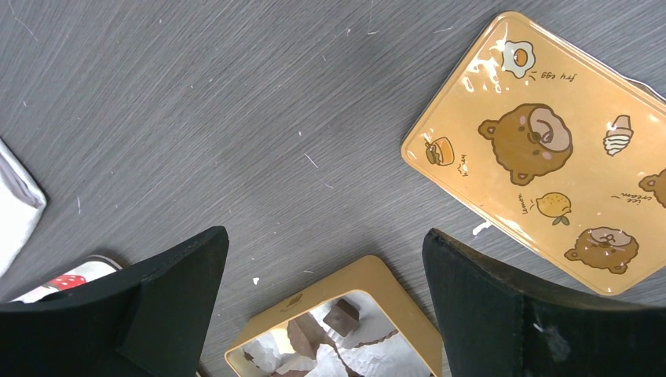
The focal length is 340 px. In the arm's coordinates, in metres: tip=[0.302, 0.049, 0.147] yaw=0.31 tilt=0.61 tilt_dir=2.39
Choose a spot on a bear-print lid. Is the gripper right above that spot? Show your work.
Bear-print lid: at (535, 137)
Going straight down, the gripper lands at: (380, 159)
Offset right in the image ≈ 0.104 m
Offset up in the image ≈ 0.027 m
Image right, in the arm's axes = (cos(yaw), sin(yaw)) = (cos(0.31), sin(0.31)) = (0.952, 0.305)
Image up, in the arm's axes = (-sin(yaw), cos(yaw)) = (-0.305, 0.952)
Move = offset right × image right + offset up × image up = 0.104 × (0.952, 0.305) + 0.027 × (-0.305, 0.952) = (0.091, 0.057) m
Target = tip + move = (0.302, 0.049) + (0.091, 0.057) = (0.393, 0.106) m
Length of the move = √(0.091² + 0.057²) = 0.107 m
Lined up (within 0.02 m)? 0.107 ≥ 0.02, so no
